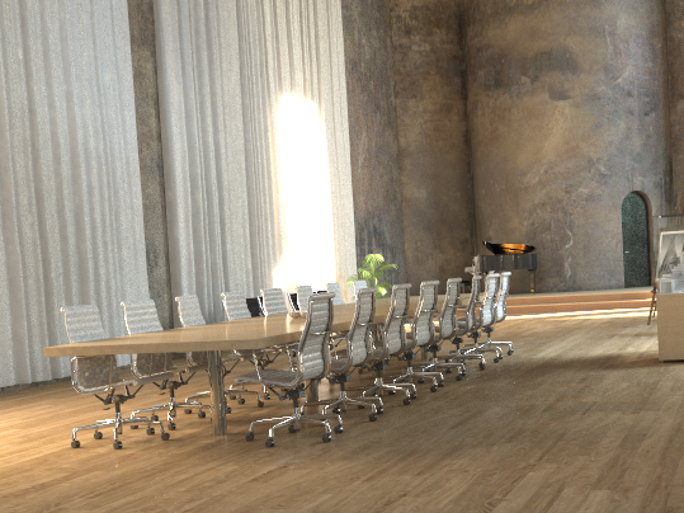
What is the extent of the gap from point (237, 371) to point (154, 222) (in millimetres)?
3464

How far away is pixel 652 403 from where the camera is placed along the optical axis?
333 inches

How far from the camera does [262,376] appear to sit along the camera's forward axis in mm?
7814

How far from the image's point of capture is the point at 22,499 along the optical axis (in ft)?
20.7

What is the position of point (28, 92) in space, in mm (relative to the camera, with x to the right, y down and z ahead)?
(-3654, -1903, 13601)

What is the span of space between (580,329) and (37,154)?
8.64 m

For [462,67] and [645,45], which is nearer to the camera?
[645,45]

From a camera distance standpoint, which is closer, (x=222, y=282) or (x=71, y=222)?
(x=71, y=222)

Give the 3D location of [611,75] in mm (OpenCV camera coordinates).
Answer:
(6271, -4203, 25972)

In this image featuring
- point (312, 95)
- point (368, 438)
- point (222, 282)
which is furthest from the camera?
point (312, 95)

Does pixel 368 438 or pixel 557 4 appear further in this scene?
pixel 557 4

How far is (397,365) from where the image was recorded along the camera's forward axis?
13.2 metres

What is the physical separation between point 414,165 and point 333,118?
201 inches

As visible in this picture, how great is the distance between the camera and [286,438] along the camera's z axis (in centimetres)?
792

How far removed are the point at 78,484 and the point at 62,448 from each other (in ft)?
5.18

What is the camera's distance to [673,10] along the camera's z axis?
27.0m

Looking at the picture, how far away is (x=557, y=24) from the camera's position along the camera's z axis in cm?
2605

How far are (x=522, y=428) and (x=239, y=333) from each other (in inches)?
84.5

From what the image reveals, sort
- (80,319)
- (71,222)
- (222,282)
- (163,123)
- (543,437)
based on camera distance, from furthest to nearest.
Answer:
(222,282) → (163,123) → (71,222) → (80,319) → (543,437)

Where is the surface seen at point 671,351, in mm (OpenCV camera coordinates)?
(3447, 983, 11403)

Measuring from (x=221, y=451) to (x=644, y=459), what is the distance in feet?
9.45

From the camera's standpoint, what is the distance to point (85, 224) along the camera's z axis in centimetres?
1427

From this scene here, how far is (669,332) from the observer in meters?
11.4
